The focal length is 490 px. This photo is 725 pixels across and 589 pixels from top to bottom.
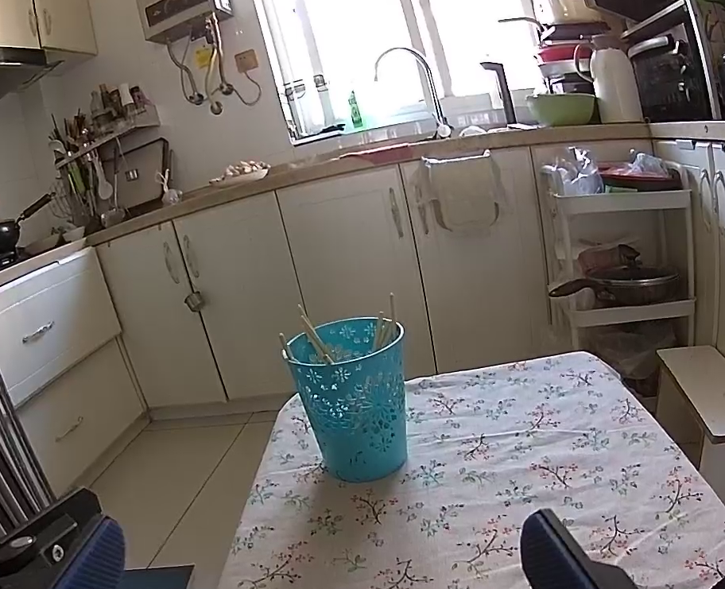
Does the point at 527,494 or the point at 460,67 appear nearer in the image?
the point at 527,494

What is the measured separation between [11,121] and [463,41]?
6.573ft

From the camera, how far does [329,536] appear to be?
447 mm

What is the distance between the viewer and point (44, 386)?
4.053 feet

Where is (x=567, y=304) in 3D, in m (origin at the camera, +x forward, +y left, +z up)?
(1.148, -0.512, -0.010)

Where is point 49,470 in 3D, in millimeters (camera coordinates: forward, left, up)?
(1186, 946, -499)

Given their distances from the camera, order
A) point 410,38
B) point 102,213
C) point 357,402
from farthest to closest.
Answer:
point 102,213 → point 410,38 → point 357,402

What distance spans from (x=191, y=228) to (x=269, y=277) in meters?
0.305

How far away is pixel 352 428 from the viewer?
0.504 metres

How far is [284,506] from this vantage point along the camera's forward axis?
0.503m

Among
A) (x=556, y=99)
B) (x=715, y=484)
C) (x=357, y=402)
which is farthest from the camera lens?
(x=556, y=99)

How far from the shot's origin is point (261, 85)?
73.38 inches

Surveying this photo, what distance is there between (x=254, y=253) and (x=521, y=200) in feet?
2.654

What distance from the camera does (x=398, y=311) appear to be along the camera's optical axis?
1.475 m

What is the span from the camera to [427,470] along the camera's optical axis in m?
0.528

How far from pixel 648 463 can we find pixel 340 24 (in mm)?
1898

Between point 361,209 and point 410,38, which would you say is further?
point 410,38

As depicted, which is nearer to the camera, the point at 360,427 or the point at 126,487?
the point at 360,427

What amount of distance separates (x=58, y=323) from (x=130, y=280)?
0.324 meters

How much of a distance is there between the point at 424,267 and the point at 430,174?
0.308 meters

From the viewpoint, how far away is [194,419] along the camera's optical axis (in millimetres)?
1729

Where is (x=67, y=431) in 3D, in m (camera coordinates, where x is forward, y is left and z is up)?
(1.302, 0.937, -0.402)

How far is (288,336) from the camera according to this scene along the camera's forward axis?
1.562m
